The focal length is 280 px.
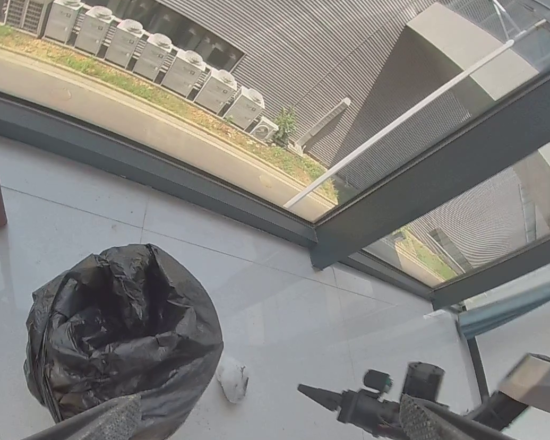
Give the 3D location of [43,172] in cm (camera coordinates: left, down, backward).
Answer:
(54.0, -13.4, -53.5)

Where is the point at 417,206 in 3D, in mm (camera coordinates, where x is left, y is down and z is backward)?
(-444, -52, -821)

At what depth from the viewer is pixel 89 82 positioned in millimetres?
550

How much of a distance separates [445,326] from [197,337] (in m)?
2.409

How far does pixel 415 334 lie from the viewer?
148.8 centimetres

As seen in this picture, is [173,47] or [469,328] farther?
[469,328]

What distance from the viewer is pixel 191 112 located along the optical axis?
26.48 inches

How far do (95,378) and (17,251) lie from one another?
38.2 cm

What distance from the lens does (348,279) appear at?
1.216 meters

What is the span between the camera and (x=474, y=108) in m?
0.713

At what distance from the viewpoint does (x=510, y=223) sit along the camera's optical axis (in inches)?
49.96

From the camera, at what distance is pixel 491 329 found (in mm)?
2228

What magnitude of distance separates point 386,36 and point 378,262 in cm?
111.3

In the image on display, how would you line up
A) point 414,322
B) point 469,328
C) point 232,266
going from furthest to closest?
point 469,328 > point 414,322 > point 232,266

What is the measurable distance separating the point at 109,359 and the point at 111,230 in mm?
428

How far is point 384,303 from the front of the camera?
1.364 m

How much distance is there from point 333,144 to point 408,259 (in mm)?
984

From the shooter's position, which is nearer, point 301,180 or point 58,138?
point 58,138

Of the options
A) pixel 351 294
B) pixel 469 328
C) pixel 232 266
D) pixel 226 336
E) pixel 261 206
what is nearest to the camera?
pixel 226 336

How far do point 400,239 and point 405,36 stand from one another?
93.5cm

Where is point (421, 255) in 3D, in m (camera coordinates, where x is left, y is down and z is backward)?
(-0.823, 0.178, -1.448)

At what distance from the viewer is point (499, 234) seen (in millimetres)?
1361

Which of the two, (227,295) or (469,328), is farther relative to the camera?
(469,328)
